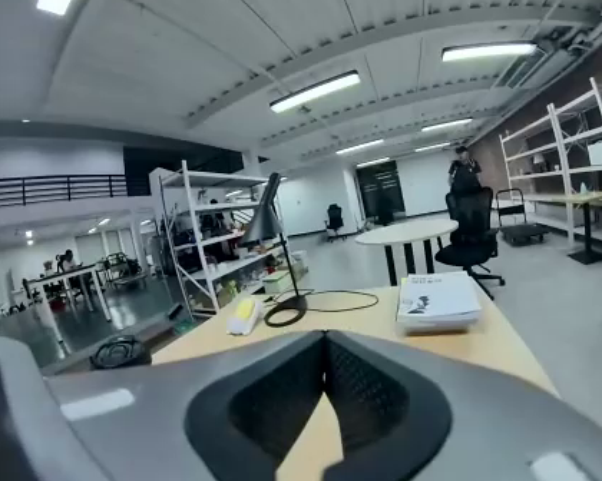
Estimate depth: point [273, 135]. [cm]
413.3 centimetres.
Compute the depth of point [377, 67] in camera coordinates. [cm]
224.5 centimetres.
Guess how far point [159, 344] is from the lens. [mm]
1986 millimetres.
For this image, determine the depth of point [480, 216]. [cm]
163.6 centimetres.
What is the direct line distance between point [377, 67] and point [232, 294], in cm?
355.1 centimetres.
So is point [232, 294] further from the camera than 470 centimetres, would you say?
No.
